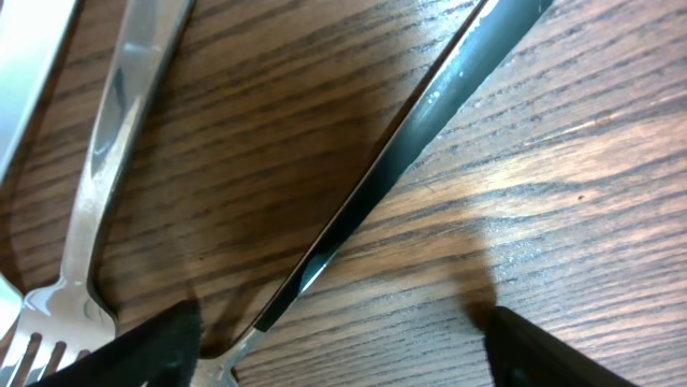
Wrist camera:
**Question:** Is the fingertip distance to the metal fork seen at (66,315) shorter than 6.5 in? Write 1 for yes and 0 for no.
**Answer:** 1

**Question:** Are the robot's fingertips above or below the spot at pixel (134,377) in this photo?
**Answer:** Above.

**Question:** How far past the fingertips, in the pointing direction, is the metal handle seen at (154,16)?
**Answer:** 0.3 in.

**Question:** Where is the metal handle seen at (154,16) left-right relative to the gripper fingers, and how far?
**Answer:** 1.5 in left.

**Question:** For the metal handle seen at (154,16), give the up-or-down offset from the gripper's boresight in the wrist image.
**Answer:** 2.9 in up.

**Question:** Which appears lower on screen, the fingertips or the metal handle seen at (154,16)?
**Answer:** The fingertips.

